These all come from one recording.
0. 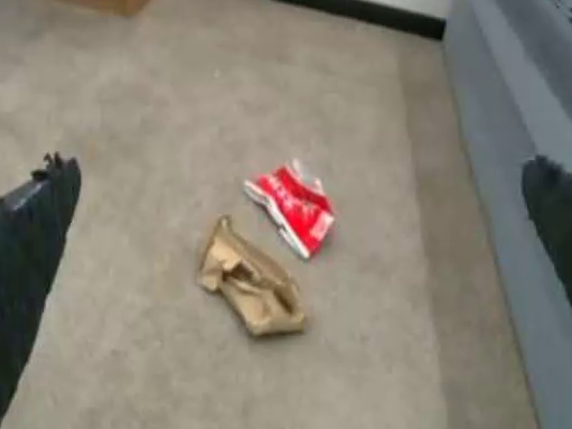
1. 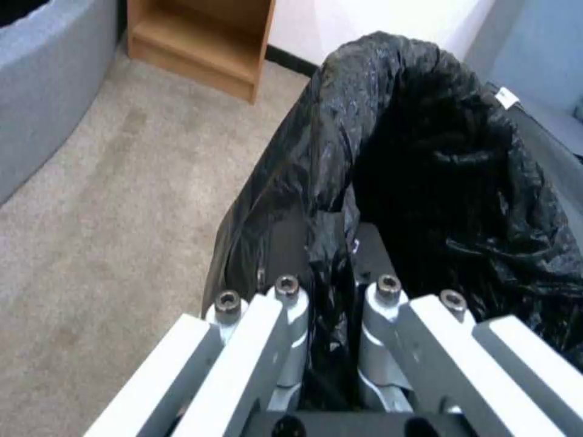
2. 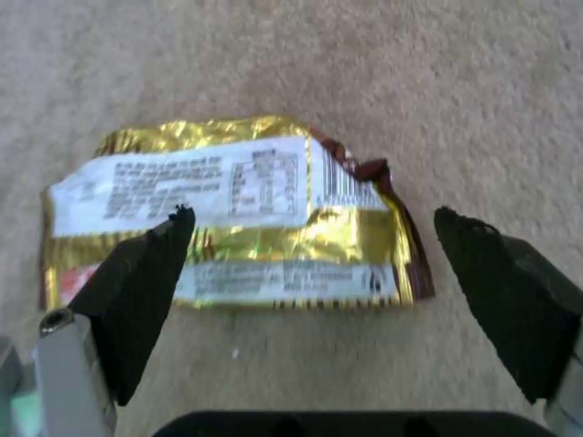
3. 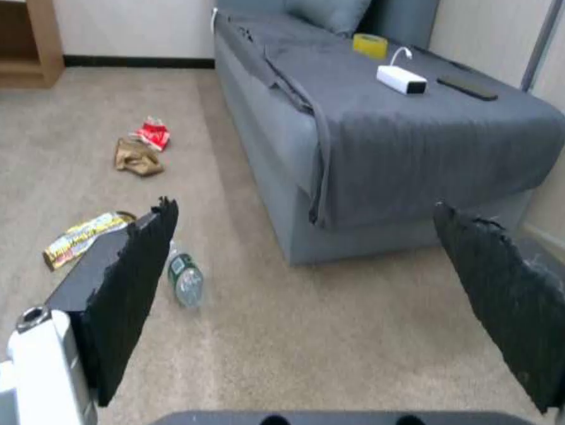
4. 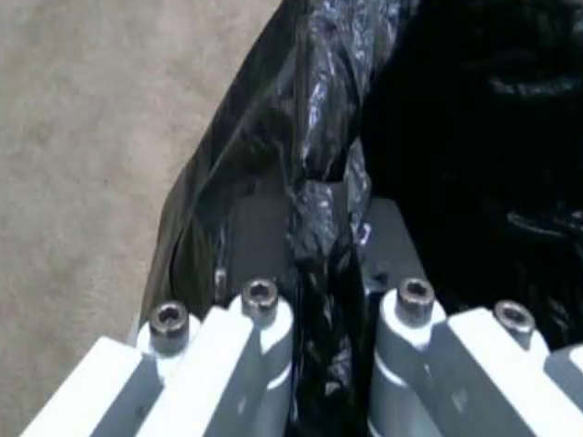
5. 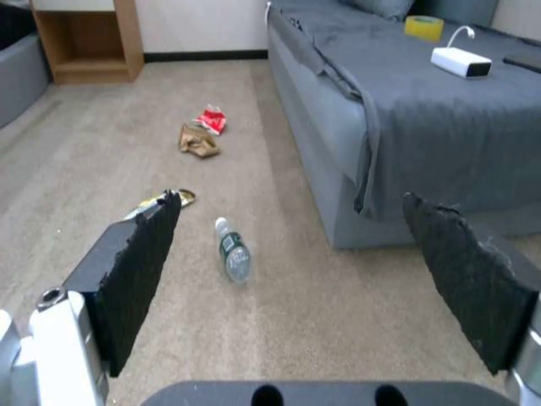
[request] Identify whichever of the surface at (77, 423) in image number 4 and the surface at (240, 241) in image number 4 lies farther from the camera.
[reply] The surface at (240, 241) in image number 4.
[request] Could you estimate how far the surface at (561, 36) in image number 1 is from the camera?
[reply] 106.1 cm.
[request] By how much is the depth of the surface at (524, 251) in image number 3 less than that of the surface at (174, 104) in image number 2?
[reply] 8.8 cm.
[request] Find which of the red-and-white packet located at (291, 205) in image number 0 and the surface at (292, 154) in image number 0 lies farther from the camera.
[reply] The surface at (292, 154) in image number 0.
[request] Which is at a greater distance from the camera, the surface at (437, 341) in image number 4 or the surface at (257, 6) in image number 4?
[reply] The surface at (257, 6) in image number 4.
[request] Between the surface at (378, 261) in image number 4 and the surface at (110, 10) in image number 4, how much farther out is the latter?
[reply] 69.2 cm.
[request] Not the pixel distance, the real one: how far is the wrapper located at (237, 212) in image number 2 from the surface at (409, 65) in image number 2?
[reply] 11.4 cm.
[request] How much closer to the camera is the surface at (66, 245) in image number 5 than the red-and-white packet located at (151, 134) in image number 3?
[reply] 44.8 cm.
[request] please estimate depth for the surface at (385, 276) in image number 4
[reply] 9.1 cm.
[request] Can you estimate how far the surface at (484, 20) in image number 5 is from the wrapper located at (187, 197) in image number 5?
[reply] 121.2 cm.
